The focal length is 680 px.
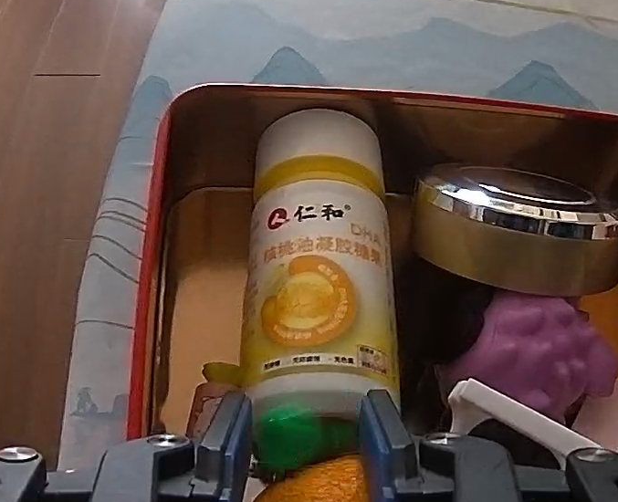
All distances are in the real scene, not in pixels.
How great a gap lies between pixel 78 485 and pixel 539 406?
134mm

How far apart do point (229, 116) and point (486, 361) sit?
116 millimetres

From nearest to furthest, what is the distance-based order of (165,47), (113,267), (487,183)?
(487,183) → (113,267) → (165,47)

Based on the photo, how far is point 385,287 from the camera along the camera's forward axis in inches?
7.78

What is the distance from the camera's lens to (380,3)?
1.167ft

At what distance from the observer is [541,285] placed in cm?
19.7

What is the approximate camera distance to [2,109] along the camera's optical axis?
1275 mm

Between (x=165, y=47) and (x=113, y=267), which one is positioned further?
(x=165, y=47)

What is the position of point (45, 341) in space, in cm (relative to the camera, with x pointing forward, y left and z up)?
(101.7, 41.5, -14.3)

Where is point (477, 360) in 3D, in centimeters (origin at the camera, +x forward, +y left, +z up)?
(19.1, -4.8, -3.1)

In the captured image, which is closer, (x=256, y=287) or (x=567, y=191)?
(x=256, y=287)

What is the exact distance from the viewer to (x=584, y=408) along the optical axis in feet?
0.67

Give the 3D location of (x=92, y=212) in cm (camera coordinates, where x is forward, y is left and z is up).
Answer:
(116.5, 38.1, 6.8)

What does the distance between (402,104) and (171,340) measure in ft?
0.37

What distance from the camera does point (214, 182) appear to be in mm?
255

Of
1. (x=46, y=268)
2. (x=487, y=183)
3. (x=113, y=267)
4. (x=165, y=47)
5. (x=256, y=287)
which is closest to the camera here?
(x=256, y=287)

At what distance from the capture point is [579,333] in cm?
19.3

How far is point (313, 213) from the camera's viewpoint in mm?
203

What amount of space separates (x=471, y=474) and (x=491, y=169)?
0.550ft

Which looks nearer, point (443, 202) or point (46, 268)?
point (443, 202)

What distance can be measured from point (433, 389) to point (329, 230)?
5.7cm

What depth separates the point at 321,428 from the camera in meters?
0.17

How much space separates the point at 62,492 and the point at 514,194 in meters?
0.17
